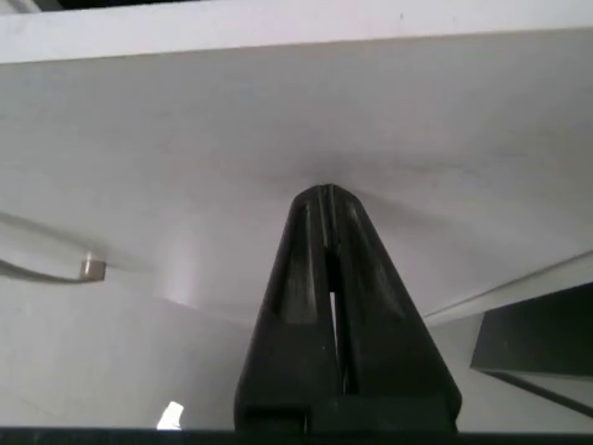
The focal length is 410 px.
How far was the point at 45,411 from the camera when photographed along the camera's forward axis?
3.122 feet

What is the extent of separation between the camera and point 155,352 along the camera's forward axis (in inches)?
37.54

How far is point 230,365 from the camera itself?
0.928 meters

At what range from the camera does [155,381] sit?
3.079 ft

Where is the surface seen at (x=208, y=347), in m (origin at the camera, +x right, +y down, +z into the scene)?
(-0.205, 0.290, 0.942)

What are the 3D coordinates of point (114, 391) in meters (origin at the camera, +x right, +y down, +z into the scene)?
(-0.424, 0.393, 0.944)

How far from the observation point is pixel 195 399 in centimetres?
91.8

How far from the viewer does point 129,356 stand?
958 millimetres

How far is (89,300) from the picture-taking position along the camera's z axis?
3.287ft

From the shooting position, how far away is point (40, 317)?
1008 mm

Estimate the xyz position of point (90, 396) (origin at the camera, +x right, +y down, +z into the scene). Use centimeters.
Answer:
(-48.1, 40.6, 94.7)

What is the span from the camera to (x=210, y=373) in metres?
0.928
